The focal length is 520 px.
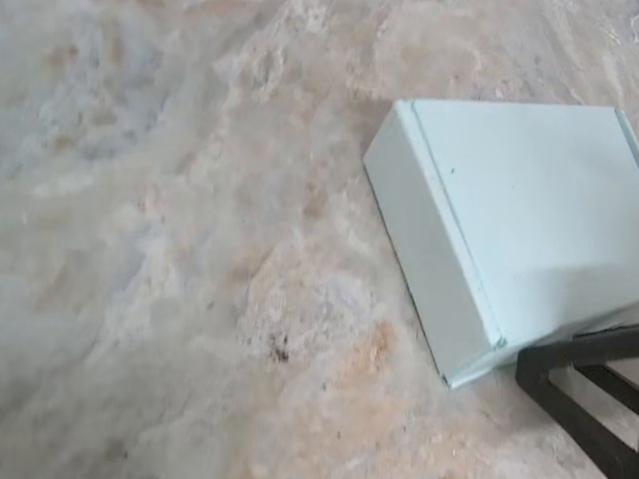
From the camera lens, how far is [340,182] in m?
0.25

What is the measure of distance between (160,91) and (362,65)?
0.328 ft

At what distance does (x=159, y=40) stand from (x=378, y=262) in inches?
4.71

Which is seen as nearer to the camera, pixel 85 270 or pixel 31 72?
pixel 85 270

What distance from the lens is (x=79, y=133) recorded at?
0.21m

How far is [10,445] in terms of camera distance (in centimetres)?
16.3

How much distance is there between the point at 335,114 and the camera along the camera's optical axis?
264mm

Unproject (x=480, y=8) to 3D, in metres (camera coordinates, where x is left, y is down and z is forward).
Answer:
(-0.104, -0.133, 0.346)

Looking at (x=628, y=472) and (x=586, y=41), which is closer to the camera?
(x=628, y=472)

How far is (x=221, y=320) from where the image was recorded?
20.0cm

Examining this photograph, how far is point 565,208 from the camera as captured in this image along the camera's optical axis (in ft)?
0.77

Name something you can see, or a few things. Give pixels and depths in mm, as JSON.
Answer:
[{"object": "paper box", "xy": [538, 214], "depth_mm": 226}]

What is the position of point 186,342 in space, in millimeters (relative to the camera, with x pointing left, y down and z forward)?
(44, 35, 192)

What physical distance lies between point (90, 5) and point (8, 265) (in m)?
0.11

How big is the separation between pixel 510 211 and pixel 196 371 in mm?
139

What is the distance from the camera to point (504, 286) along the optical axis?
7.89 inches

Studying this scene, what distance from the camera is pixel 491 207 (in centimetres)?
21.7

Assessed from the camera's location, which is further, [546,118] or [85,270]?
[546,118]
